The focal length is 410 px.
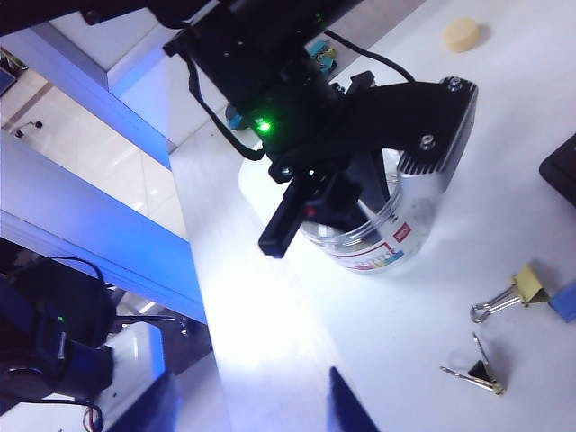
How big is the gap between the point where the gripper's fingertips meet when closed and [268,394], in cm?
33.2

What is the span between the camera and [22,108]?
4448 millimetres

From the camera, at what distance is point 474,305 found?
0.28 m

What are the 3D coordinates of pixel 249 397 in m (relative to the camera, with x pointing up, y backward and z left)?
(-0.182, -0.408, 0.043)

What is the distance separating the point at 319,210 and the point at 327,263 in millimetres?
125

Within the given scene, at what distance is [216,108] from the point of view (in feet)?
2.26

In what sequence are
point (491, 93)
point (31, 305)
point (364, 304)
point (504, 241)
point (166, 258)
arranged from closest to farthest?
point (504, 241), point (364, 304), point (491, 93), point (31, 305), point (166, 258)

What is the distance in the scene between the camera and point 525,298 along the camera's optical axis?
254mm

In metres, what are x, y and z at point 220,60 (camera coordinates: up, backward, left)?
(0.084, -0.225, 0.040)

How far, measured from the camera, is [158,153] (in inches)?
28.28

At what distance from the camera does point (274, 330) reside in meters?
0.43

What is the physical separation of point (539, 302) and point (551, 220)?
5.8 centimetres

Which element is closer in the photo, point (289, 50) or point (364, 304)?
point (289, 50)

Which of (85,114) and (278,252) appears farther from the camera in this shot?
(85,114)

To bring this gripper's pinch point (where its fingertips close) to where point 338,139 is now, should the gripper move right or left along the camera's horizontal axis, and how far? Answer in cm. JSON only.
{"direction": "right", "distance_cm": 3.5}

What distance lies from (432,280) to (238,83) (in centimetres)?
19.6

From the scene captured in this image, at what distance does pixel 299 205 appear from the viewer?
255 mm

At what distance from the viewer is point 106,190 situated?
8.169ft

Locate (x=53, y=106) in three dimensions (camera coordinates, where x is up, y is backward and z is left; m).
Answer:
(1.025, -3.904, 2.276)

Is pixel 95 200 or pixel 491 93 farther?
pixel 95 200

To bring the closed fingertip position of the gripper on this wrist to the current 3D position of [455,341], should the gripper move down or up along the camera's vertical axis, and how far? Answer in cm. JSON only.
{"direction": "down", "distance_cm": 4.8}

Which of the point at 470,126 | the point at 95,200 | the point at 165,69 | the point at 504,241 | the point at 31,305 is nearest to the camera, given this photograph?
the point at 470,126

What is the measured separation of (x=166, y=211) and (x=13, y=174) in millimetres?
1373

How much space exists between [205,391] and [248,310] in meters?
1.00

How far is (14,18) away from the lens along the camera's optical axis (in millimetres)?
195

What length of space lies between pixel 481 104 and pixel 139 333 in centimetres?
47.0

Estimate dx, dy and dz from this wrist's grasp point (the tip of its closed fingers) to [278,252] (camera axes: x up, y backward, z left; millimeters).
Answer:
(15, -144, 0)
